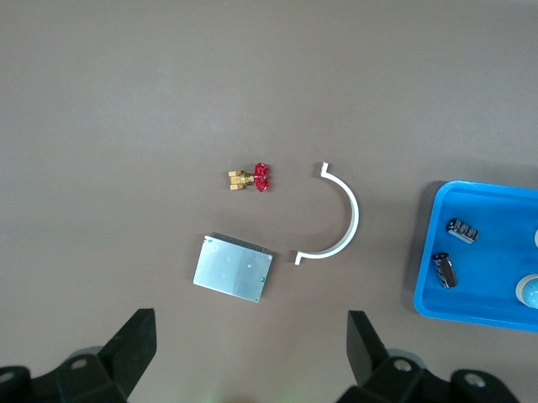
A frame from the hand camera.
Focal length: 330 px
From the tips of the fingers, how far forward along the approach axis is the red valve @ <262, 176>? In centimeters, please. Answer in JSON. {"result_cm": 41.7}
